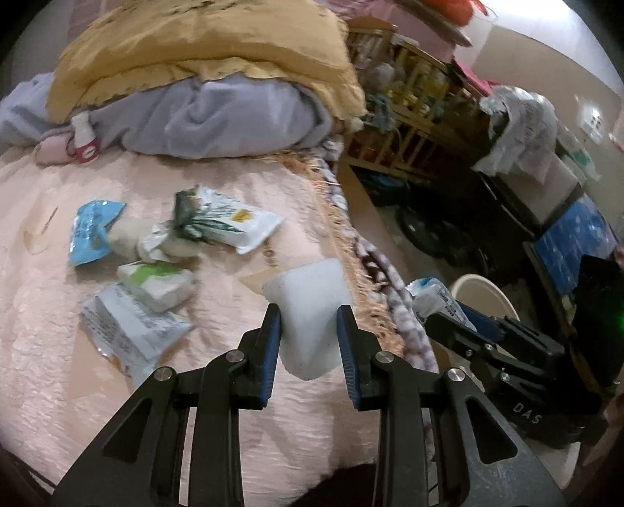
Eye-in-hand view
Say the depth of the point at x=141, y=172. Give it in centimeters. Roughly is fine.
Roughly 31cm

Please compute the straight-line distance between the point at x=220, y=379 and the grey-white flat packet near x=128, y=331. Give it in centimeters. Roughly is fine.
Roughly 15cm

At which pixel can you see the white soft foam block, and how far away, in centimeters?
x=307, y=312, 11cm

Between the point at x=156, y=317 and the point at x=128, y=209, how far is it, in centimeters? Roughly is fine.
Roughly 20cm

